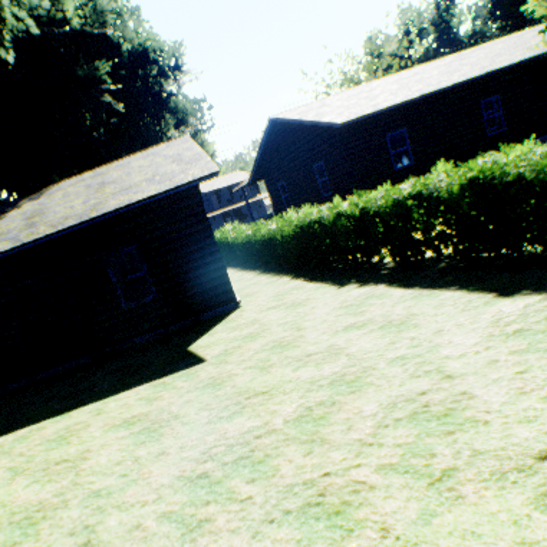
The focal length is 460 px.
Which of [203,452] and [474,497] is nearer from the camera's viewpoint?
[474,497]

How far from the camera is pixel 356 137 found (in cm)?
2150

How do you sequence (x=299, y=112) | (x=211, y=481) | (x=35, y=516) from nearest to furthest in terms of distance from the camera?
(x=211, y=481), (x=35, y=516), (x=299, y=112)

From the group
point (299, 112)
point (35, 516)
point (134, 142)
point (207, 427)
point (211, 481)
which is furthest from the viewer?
point (134, 142)

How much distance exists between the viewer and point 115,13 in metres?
29.5

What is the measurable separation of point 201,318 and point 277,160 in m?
16.8

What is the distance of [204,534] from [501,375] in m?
3.25

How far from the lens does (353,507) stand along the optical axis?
334 centimetres

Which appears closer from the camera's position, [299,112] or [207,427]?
[207,427]

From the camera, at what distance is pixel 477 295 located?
7514 mm

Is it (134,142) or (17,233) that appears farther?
(134,142)

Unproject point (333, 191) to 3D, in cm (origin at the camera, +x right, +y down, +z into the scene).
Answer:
(269, -371, 2322)

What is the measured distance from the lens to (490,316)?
6439mm

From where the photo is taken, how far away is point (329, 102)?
24.9 m

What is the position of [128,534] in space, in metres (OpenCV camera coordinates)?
(-1.31, 2.36, 3.73)

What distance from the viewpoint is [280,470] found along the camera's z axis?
4.12 m

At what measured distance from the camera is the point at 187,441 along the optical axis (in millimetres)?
5328

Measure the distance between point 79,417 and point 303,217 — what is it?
9.68 m

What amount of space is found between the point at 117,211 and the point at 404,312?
726 cm

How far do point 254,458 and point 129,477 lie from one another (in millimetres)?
1555

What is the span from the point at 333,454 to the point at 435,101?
71.2 feet

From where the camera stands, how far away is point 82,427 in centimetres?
708

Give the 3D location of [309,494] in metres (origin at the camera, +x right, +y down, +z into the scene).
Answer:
(0.29, 1.83, 3.63)
